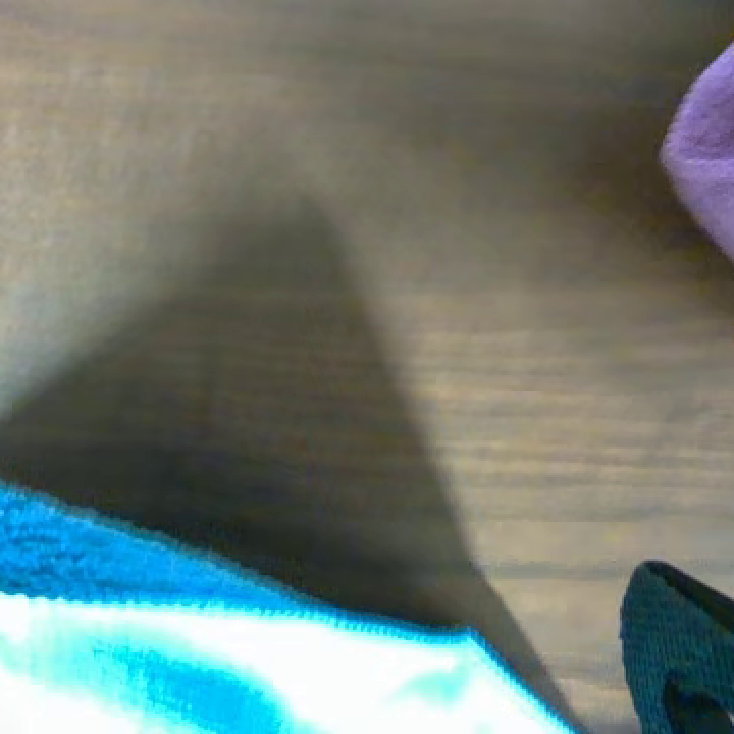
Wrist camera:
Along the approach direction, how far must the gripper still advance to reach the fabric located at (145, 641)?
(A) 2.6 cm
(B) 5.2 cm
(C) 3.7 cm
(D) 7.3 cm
D
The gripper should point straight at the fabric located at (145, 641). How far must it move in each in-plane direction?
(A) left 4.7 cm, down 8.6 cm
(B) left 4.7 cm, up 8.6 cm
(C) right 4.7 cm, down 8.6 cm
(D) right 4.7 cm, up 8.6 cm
A
